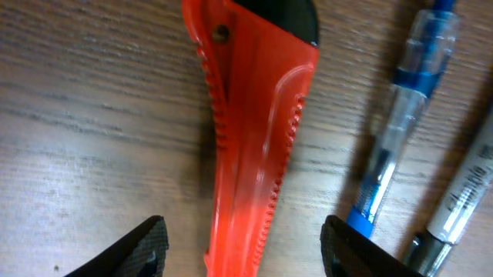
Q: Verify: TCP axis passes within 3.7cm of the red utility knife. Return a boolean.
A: false
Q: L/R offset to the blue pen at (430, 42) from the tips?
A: right 5.8cm
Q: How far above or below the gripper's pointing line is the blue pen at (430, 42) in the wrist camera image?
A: up 6.5cm
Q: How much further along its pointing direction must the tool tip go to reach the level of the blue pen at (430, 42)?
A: around 1.1cm
